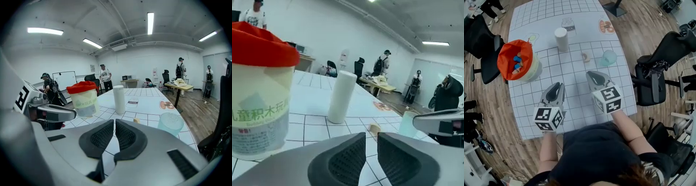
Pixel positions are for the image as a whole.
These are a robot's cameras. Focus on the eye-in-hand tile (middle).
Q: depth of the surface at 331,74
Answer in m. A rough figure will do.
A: 3.21 m.
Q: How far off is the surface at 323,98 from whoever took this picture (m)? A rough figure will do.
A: 0.51 m.
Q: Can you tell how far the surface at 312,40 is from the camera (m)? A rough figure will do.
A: 3.17 m.
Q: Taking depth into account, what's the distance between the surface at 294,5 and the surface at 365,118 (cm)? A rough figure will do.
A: 411 cm.
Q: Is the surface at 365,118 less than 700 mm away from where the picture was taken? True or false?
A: True.
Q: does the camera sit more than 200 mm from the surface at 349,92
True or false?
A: True.
